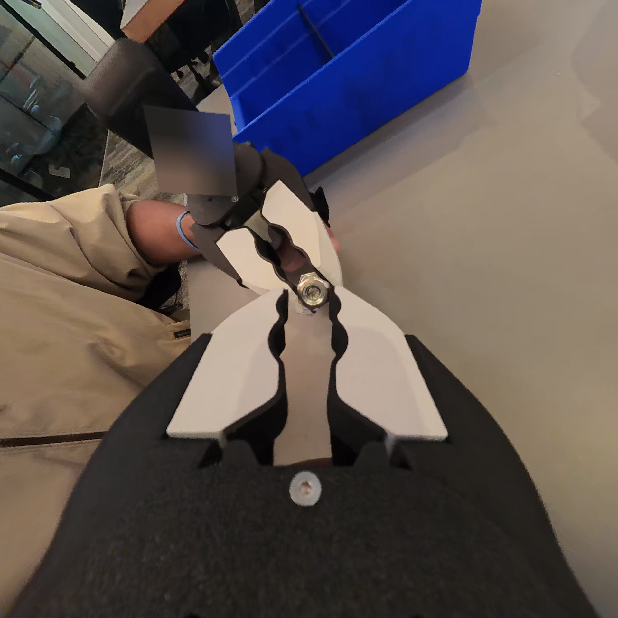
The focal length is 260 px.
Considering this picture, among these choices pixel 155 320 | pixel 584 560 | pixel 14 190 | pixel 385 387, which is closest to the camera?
pixel 385 387

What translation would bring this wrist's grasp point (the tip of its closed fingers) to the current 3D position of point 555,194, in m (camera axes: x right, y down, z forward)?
(0.211, -0.089, 0.079)

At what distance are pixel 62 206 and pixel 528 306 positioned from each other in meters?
0.567

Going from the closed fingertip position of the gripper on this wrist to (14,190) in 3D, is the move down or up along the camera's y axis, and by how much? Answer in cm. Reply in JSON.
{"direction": "up", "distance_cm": 112.0}

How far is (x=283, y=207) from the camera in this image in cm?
18.2

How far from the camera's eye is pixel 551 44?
10.39 inches

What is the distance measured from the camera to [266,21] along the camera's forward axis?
0.360 m

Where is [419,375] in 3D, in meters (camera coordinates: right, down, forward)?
(0.033, 0.020, 0.078)

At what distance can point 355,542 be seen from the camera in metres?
0.043

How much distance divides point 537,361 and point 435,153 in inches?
9.13

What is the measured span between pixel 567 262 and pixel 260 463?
1.054 ft

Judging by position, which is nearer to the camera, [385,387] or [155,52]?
[385,387]

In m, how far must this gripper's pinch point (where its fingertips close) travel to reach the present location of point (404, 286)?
0.147

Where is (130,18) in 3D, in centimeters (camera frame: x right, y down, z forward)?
(-33.2, -54.0, 48.3)

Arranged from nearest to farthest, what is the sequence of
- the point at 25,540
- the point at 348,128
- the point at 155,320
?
the point at 25,540
the point at 348,128
the point at 155,320

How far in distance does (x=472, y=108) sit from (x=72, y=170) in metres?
4.417

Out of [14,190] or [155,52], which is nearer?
[155,52]

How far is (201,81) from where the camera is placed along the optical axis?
1.939 metres

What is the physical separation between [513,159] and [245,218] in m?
0.258

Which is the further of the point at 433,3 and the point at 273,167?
the point at 433,3

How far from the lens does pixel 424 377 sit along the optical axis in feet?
0.255

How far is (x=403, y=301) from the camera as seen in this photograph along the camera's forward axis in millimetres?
252

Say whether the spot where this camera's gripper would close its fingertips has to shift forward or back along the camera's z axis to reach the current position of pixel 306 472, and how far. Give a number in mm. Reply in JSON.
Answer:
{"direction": "back", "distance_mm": 92}

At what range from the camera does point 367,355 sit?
0.278 feet

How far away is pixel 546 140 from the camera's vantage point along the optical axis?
0.238 m

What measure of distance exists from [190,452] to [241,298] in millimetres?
299

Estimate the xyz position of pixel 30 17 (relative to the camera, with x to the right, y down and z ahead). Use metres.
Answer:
(-3.113, -3.257, 2.897)
